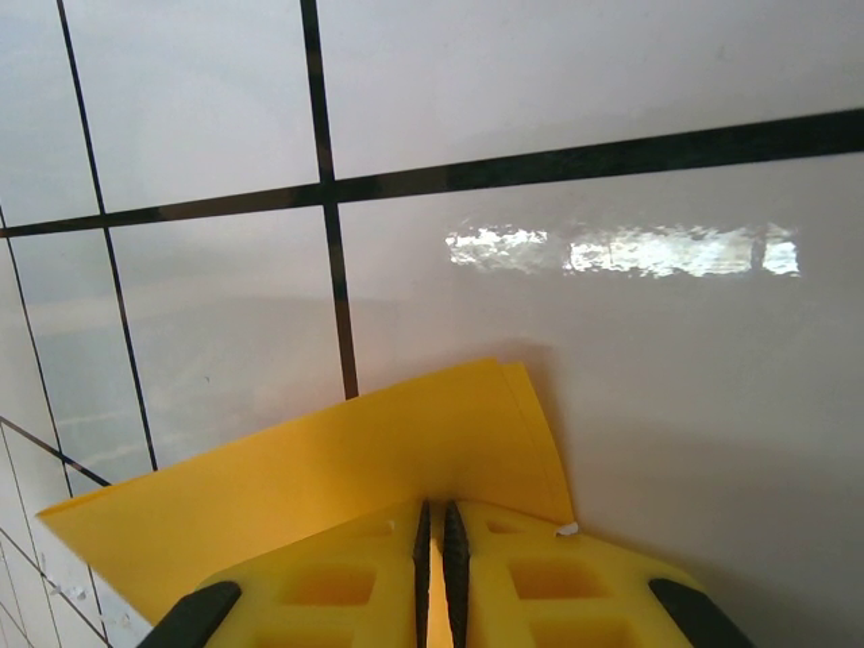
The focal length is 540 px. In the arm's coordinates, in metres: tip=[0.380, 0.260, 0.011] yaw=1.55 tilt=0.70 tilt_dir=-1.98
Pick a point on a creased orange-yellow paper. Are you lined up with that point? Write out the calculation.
Creased orange-yellow paper: pixel (461, 432)
Where the gripper would land if it went straight down: (443, 526)
Offset right in the picture ~ 0.003 m
Offset up in the picture ~ 0.018 m
Picture right, in the arm's axes = (cos(yaw), sin(yaw)) = (cos(1.55), sin(1.55)) = (0.021, 1.000)
Picture up, in the arm's axes = (-sin(yaw), cos(yaw)) = (-1.000, 0.021)
Move = offset right * picture right + offset up * picture up = 0.003 * (0.021, 1.000) + 0.018 * (-1.000, 0.021) = (-0.018, 0.003) m
New position = tip + move = (0.380, 0.260) + (-0.018, 0.003) = (0.362, 0.263) m
Distance to move = sqrt((-0.018)**2 + 0.003**2) = 0.018 m
Lined up (within 0.02 m)? 0.018 < 0.02, so yes
